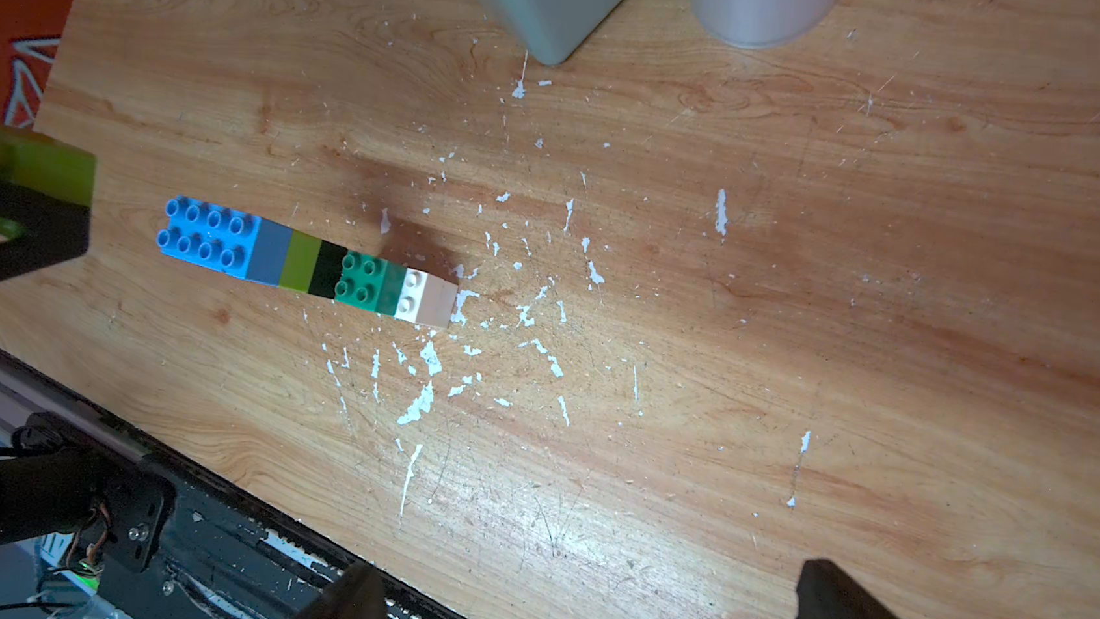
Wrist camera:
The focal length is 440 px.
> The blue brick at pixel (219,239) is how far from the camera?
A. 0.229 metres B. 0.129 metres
A.
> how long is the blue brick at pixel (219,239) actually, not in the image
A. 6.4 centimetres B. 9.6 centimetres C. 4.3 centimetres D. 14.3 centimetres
A.
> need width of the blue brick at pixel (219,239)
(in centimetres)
3.1 centimetres
